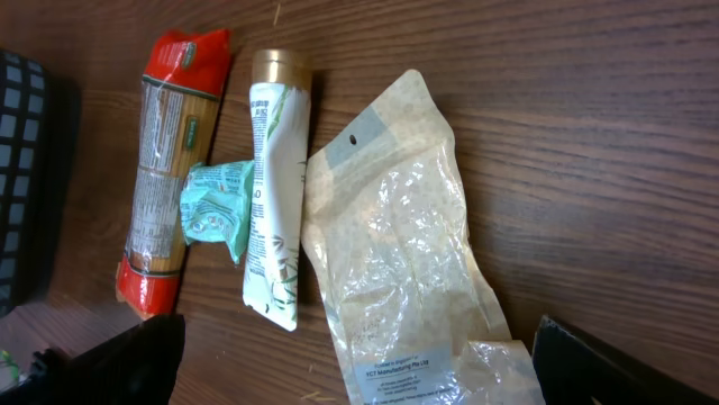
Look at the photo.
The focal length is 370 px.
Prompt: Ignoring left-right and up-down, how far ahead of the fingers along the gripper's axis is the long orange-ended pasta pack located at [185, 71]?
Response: 27.9 centimetres.

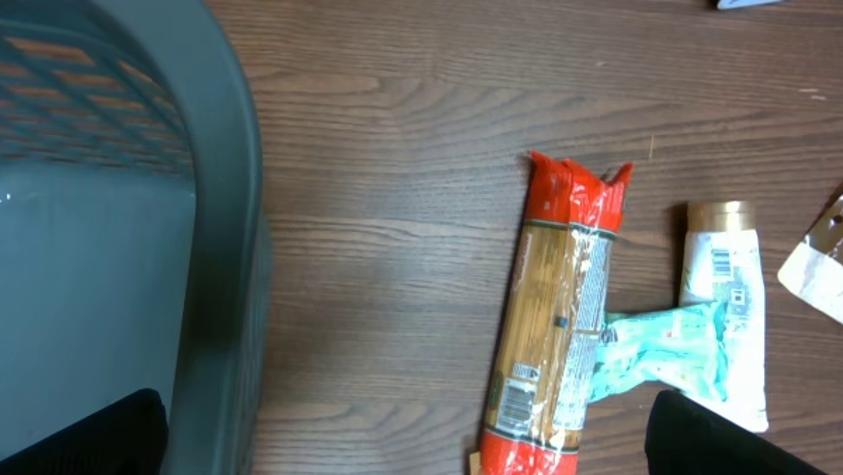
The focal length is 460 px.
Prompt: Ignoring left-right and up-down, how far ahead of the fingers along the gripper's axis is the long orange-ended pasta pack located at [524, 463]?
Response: 19.1 centimetres.

